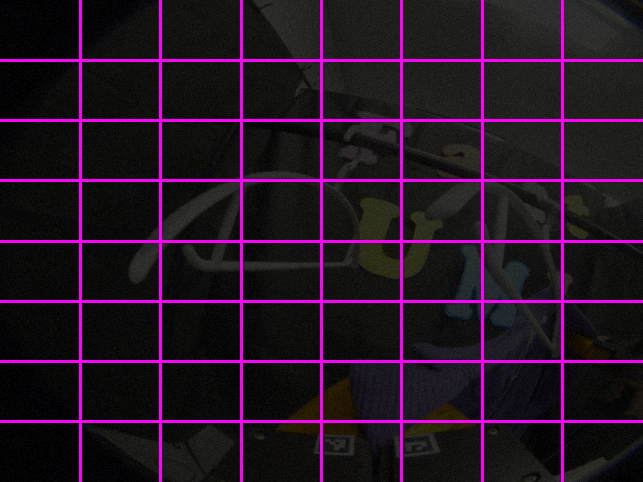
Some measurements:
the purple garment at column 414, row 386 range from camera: 0.089 metres
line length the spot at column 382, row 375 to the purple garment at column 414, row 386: 0.017 metres
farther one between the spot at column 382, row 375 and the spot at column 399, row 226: The spot at column 399, row 226
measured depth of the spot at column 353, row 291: 0.790 metres
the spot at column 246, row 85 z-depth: 0.820 metres
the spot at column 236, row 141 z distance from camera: 0.880 metres
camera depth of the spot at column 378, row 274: 0.811 metres
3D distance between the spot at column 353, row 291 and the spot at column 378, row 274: 0.108 metres
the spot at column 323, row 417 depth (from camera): 0.082 metres
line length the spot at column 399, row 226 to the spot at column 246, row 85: 0.900 metres
